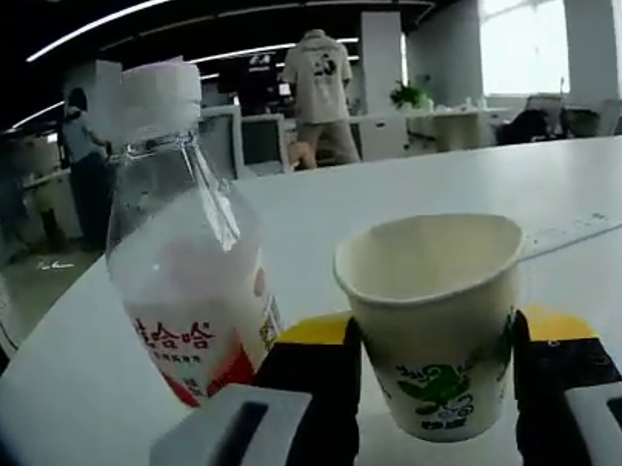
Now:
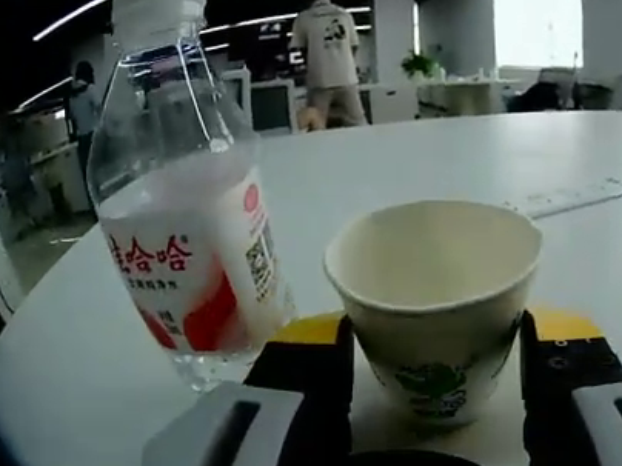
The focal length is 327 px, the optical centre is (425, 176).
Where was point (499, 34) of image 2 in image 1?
[485, 63]
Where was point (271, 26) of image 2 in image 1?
[261, 58]
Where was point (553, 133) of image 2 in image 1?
[541, 164]
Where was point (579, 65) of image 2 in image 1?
[566, 90]
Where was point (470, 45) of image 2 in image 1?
[457, 74]
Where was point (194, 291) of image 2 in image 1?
[217, 364]
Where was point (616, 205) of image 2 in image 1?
[602, 240]
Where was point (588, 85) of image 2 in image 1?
[576, 110]
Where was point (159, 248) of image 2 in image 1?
[183, 331]
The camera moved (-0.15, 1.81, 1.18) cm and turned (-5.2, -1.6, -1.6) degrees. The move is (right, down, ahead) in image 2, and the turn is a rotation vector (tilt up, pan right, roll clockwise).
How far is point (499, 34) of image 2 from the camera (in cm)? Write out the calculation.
In image 1: (485, 63)
Lens distortion: too large to triangulate
Depth by eye ≈ 411.8 cm
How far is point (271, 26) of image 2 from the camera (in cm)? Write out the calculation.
In image 1: (261, 58)
Lens distortion: too large to triangulate
Depth by eye ≈ 268.3 cm
